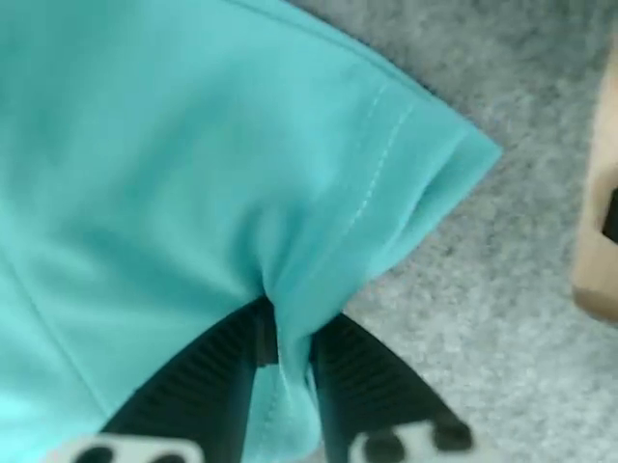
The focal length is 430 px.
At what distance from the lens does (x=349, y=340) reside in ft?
0.348

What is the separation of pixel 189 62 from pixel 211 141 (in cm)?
1.7

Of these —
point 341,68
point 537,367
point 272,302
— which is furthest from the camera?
point 537,367

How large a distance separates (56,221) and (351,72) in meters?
0.080

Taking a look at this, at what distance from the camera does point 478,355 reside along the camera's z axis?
0.134 m

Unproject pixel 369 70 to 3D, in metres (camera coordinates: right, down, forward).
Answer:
(0.013, -0.034, 0.092)

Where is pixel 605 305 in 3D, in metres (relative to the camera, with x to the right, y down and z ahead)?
(0.087, 0.021, 0.128)

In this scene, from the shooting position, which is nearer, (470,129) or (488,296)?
(470,129)

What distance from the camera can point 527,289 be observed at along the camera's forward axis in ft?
0.405

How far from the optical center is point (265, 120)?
0.316ft

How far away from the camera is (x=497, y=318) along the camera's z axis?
12.8 centimetres

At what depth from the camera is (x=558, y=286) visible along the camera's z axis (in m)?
0.123

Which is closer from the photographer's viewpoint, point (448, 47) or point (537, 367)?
point (448, 47)

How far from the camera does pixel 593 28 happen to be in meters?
0.093

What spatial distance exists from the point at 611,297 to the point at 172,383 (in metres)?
0.123

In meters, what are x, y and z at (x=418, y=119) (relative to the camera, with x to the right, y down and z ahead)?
(0.024, -0.025, 0.095)

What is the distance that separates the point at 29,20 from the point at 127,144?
0.099 feet

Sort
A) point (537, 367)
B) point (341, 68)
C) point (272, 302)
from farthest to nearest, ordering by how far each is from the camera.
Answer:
point (537, 367) → point (272, 302) → point (341, 68)

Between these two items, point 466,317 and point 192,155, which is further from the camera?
point 466,317

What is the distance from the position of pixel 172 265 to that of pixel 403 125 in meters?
0.068

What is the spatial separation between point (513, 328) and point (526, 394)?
29mm

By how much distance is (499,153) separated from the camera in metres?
0.105

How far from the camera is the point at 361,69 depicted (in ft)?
0.300
